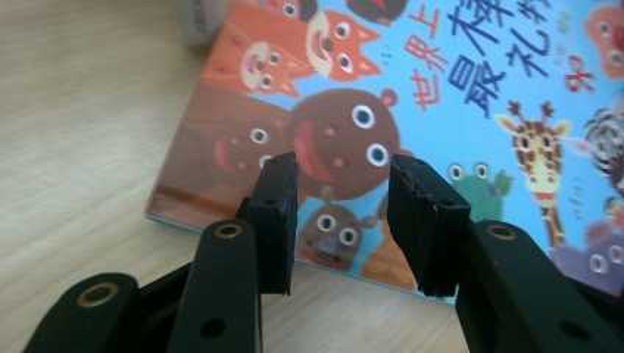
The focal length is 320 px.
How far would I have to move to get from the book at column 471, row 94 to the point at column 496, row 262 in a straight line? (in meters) Straight line: 0.107 meters.
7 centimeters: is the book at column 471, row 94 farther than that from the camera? yep
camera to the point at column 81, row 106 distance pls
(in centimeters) 11.2 centimeters or so.
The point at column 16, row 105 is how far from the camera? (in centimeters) About 10.6 centimeters.
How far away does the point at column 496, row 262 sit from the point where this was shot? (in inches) Roughly 2.4 inches from the viewpoint.
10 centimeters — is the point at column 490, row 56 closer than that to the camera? nope
